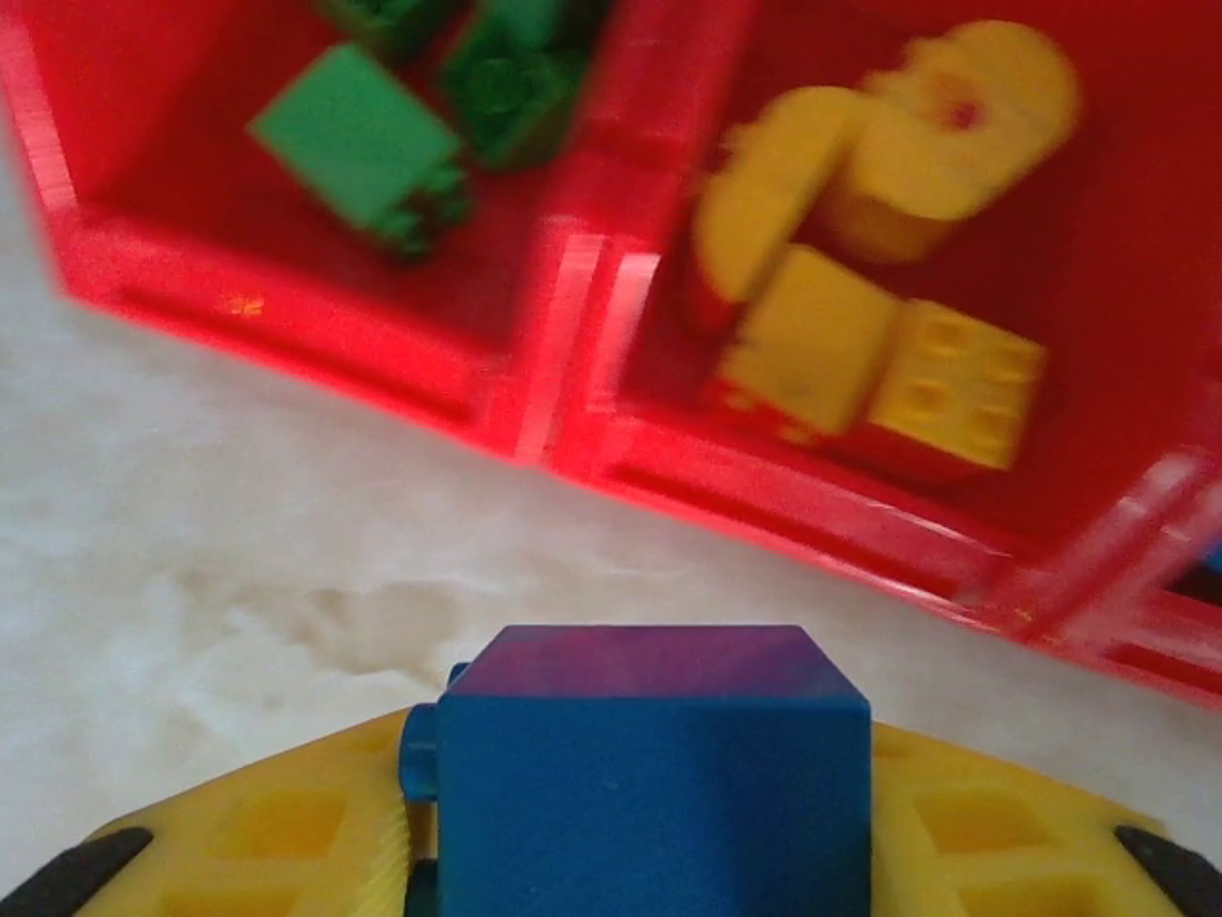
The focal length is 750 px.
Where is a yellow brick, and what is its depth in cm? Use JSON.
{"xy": [961, 381], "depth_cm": 17.0}
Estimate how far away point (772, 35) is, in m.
0.22
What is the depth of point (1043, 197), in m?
0.22
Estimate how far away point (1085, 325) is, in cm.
17.4
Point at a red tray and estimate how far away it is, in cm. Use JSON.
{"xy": [537, 344], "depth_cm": 15.1}
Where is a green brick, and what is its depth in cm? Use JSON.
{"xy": [346, 128], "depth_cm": 17.9}
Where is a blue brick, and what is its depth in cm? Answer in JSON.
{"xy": [642, 772], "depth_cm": 6.6}
